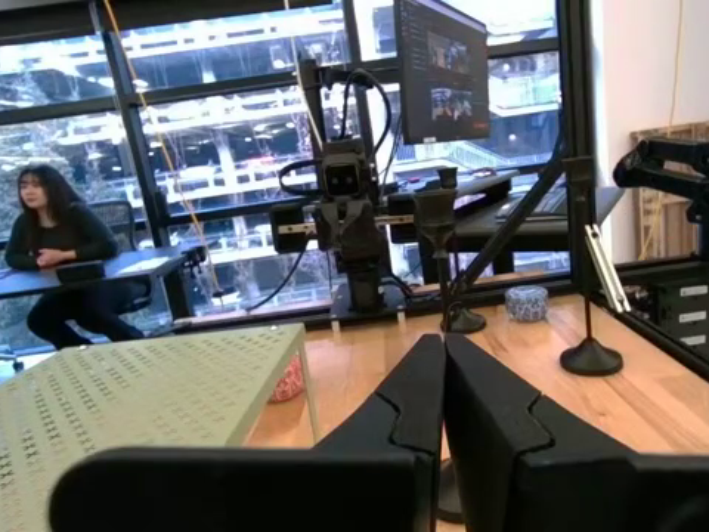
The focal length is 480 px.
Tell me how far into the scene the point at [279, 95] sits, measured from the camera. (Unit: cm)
The camera is 352.2 cm from the point at [279, 95].

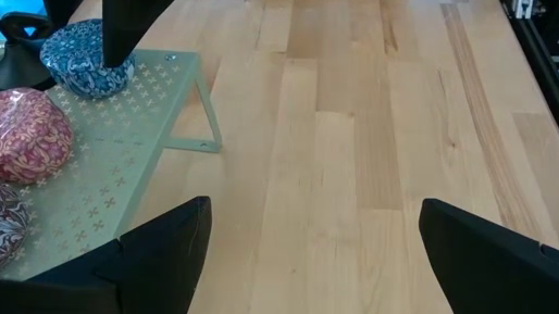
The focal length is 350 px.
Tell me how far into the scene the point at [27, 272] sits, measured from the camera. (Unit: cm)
The camera is 20.7 cm from the point at [27, 272].

